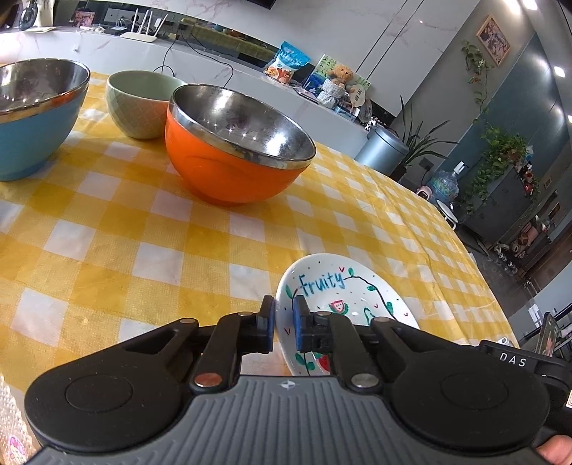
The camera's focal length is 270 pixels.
> I need the actual distance from the orange bowl at (232, 157) to the spot at pixel (462, 60), not the on-screen one. No need to be exact.
Roughly 88 inches.
> From the viewpoint of this shot, is the orange bowl at (232, 157) under 14 inches away?
Yes
> Quick one: depth of the spot at pixel (480, 222)? No need to be exact.
Roughly 94 inches from the viewpoint.
